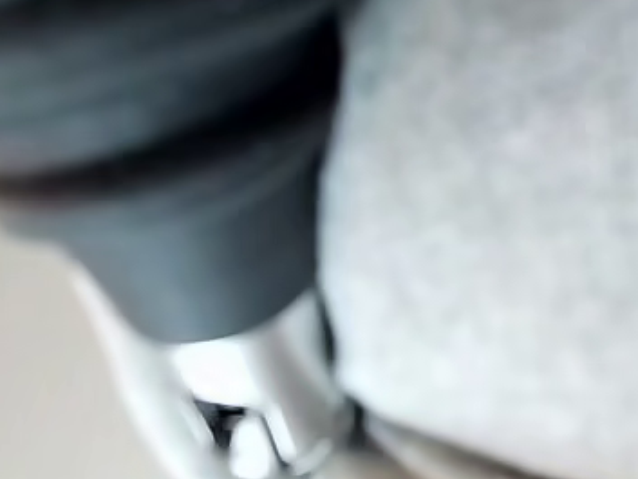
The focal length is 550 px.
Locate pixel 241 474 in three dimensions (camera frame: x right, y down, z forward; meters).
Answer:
(-0.013, 0.040, 0.093)

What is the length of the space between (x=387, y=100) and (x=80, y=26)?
0.113 ft

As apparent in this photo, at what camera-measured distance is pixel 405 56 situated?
0.07 meters

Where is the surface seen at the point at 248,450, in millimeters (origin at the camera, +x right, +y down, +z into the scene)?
(-12, 35, 91)

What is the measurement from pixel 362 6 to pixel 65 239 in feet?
0.16

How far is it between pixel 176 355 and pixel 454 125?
0.183 ft

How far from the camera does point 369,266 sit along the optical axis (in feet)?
0.24

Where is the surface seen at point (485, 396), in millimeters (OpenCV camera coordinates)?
(20, 19, 66)

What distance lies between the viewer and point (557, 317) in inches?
2.31

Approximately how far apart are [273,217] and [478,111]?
3.0 cm

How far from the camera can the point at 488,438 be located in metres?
0.07

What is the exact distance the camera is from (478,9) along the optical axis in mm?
60

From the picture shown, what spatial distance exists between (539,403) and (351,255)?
0.03 m

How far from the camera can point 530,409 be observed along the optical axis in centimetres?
6.3

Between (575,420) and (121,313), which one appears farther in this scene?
(121,313)

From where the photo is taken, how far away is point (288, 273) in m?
0.08

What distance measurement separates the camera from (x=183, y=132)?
6.5cm

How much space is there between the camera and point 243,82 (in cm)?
6.6

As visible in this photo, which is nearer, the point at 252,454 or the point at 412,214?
the point at 412,214

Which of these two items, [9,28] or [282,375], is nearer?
[9,28]

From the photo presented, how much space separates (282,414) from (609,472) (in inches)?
1.83
